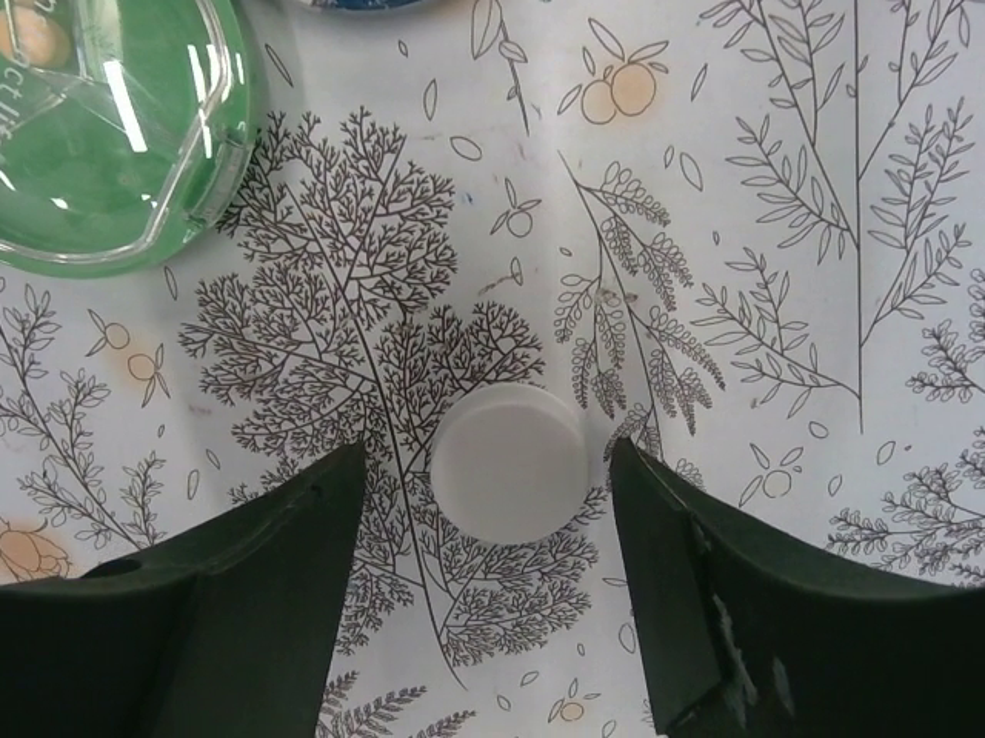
The fingertips would draw level with the yellow pill at (42, 39) after a forward move of 4 centimetres.
The off-center distance of the yellow pill at (42, 39) from the gripper centerline is 8 centimetres to the left.
